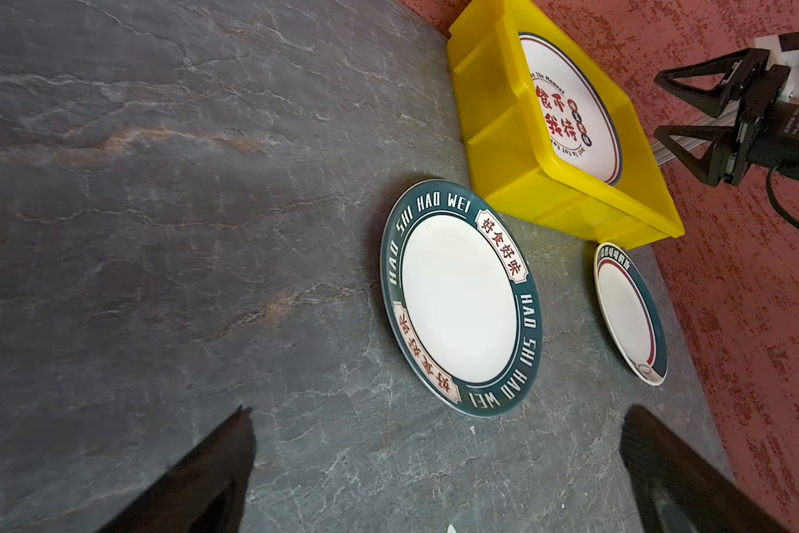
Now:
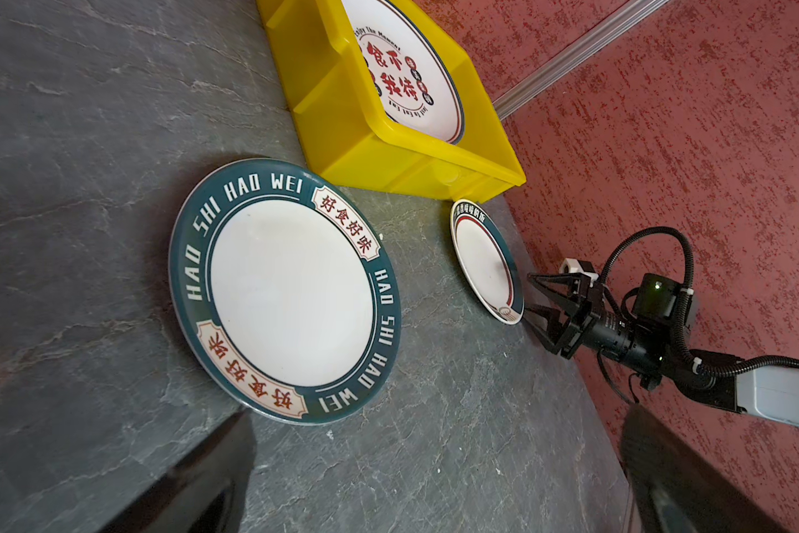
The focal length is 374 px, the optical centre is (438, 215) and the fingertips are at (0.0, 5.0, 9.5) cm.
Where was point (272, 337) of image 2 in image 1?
[438, 329]
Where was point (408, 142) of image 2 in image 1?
[571, 180]
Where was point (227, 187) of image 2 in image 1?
[419, 200]
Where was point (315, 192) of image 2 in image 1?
[478, 214]
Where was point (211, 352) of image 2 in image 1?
[400, 327]
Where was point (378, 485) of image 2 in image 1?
[508, 493]
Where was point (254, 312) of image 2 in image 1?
[427, 305]
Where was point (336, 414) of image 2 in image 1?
[482, 411]
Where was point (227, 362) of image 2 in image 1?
[408, 338]
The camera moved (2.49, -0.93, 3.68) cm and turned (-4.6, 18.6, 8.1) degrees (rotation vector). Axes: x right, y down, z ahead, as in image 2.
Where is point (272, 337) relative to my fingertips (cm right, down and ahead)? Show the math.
Same point in image 1: (438, 329)
Lens distortion: small
Corrected for the turn = (438, 329) rotated by (4.6, -18.6, -8.1) degrees = (329, 309)
Disparity in x = 329 − 272 = 57 px
Pixels from centre = 329 − 438 = -109 px
Depth = (focal length × move right − pixels from centre × move ahead) ÷ disparity = (374 × 2.49 − (-109) × 3.68) ÷ 57 = (931.26 − (-401.12)) ÷ 57 = 1332.38 ÷ 57 = 23.4 cm
Right of the camera ≈ -10.4 cm
Down from the camera ≈ 7.1 cm
From the fingertips = (right, down, depth) − fingertips = (-10.4, 7.1, 23.4) − (0.0, 5.0, 9.5) = (-10.4, 2.1, 13.9) cm
Between the fingers? no
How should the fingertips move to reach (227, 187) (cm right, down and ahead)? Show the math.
Same point in image 1: (419, 200)
Lens distortion: small
Corrected for the turn = (419, 200) rotated by (4.6, -18.6, -8.1) degrees = (286, 180)
Disparity in x = 286 − 227 = 59 px
Pixels from centre = 286 − 438 = -152 px
Depth = (focal length × move right − pixels from centre × move ahead) ÷ disparity = (374 × 2.49 − (-152) × 3.68) ÷ 59 = (931.26 − (-559.36)) ÷ 59 = 1490.62 ÷ 59 = 25.3 cm
Right of the camera ≈ -14.3 cm
Down from the camera ≈ -1.7 cm
From the fingertips = (right, down, depth) − fingertips = (-14.3, -1.7, 25.3) − (0.0, 5.0, 9.5) = (-14.3, -6.7, 15.8) cm
Between the fingers? no
